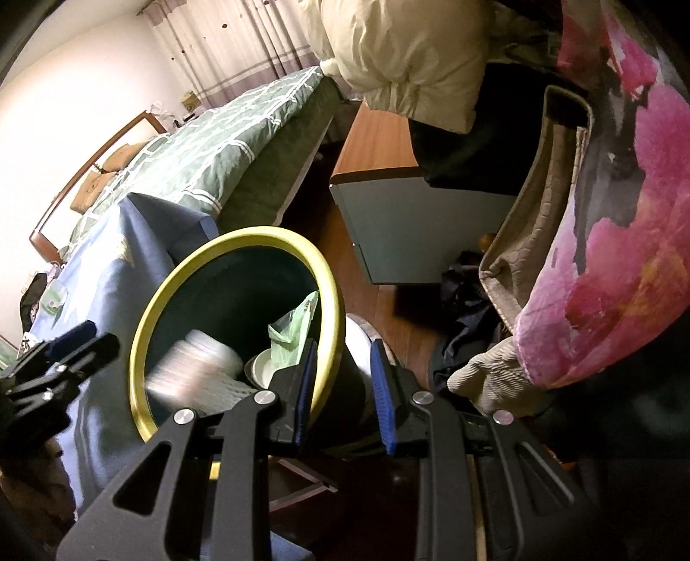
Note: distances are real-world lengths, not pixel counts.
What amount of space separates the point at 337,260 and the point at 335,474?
83.3 centimetres

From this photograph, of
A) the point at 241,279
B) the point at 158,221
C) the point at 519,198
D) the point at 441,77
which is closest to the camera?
the point at 441,77

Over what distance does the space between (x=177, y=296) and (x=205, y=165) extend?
28.90 inches

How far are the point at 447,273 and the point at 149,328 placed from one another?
60.4 centimetres

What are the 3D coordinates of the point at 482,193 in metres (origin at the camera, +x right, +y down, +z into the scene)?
(0.268, -0.169, 0.436)

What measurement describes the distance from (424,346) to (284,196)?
0.848 meters

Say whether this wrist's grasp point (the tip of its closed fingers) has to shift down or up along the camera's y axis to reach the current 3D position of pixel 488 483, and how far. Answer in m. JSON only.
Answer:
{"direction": "down", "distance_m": 0.018}

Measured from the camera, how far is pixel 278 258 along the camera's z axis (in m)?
0.256

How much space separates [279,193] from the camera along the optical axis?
1084mm

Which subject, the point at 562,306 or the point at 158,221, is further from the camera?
the point at 158,221

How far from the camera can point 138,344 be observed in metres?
0.216

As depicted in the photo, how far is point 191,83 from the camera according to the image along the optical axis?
2217 mm

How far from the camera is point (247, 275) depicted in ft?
0.929

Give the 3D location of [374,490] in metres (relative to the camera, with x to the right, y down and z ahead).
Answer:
(0.094, 0.609, 0.595)

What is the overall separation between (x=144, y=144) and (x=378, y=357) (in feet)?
9.635

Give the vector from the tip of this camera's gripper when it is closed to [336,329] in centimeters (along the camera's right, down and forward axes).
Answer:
(-0.5, -0.7, 3.6)

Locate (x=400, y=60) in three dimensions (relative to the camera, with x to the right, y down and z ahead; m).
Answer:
(0.032, -0.123, 0.106)

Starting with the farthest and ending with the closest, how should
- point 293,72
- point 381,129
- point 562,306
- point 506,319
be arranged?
point 293,72, point 381,129, point 506,319, point 562,306

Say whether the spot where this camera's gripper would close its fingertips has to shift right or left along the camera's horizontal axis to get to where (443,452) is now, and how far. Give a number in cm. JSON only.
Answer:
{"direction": "right", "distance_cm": 2.4}

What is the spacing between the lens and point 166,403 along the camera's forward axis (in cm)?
21.1

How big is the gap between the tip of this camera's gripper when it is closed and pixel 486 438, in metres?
0.081

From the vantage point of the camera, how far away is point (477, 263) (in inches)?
22.24

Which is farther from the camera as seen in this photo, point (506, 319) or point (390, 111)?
point (506, 319)

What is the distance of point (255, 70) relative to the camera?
2.125m

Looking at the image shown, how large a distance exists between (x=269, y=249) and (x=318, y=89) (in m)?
1.693

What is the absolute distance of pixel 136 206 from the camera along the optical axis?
0.364m

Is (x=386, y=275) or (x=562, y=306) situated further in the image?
(x=386, y=275)
